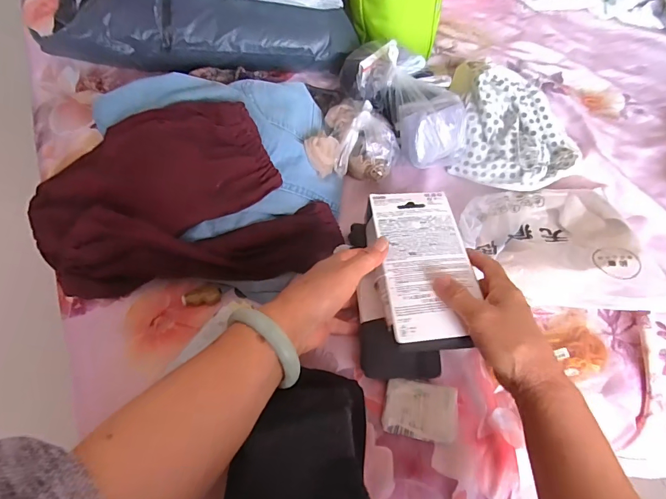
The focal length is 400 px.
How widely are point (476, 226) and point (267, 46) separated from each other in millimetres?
401

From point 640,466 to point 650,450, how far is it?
0.83 inches

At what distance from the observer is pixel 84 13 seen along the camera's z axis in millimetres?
560

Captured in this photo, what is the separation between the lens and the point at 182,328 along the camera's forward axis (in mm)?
445

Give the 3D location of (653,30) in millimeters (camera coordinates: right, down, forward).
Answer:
(590, -404, 736)

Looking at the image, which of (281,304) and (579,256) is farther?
(579,256)

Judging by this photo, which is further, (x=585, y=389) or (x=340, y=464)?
(x=585, y=389)

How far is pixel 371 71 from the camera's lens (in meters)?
0.566

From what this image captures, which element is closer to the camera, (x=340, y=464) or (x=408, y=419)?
(x=340, y=464)

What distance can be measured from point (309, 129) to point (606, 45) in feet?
1.887

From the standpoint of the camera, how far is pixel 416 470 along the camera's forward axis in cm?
39.6

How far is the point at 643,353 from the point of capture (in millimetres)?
456

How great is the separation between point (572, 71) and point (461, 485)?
2.164ft

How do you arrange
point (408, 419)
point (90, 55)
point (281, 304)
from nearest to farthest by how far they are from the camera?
point (281, 304), point (408, 419), point (90, 55)

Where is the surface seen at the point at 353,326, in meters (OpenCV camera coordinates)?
(0.023, 0.087, 0.452)

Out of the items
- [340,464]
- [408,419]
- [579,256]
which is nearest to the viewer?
[340,464]

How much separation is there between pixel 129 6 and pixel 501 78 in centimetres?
54.5

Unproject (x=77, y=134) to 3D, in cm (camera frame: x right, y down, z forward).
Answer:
(-34.9, -15.6, 54.5)

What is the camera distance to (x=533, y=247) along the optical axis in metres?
0.484

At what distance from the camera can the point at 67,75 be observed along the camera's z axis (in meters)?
0.597

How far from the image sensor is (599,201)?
0.513 metres

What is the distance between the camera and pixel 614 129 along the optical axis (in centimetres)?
61.6

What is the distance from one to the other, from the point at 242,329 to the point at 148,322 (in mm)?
191
